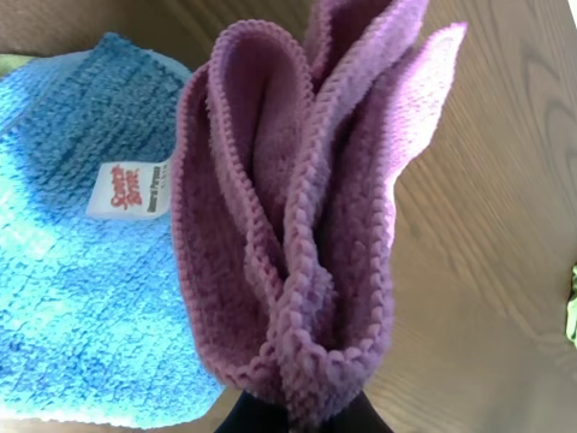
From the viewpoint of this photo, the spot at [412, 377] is 43.0 centimetres away.
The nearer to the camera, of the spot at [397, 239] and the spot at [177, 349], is the spot at [177, 349].
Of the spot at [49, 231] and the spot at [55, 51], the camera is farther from the spot at [55, 51].
